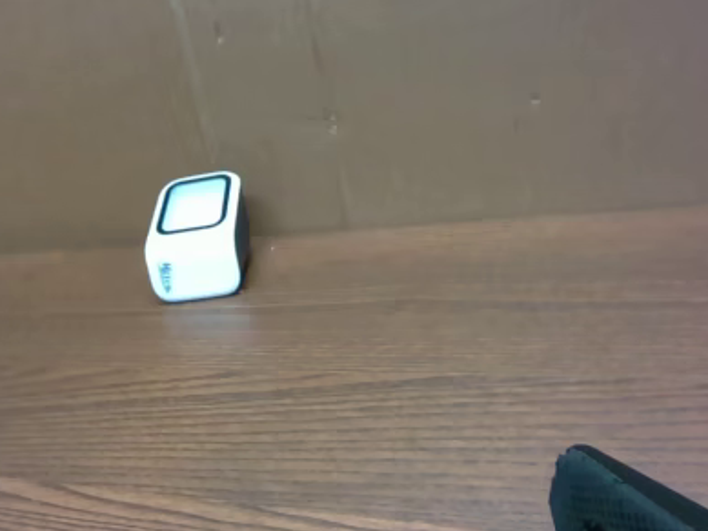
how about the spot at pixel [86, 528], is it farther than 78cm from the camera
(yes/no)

No.

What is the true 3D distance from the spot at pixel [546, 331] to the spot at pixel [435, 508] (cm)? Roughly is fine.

18cm.

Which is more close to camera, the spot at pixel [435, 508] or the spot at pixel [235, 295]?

The spot at pixel [435, 508].

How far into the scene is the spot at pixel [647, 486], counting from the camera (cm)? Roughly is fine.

8cm.

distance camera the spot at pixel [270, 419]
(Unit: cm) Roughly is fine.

39cm.

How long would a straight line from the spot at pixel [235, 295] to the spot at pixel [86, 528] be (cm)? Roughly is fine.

27cm.

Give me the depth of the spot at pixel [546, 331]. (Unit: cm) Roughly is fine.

44cm.

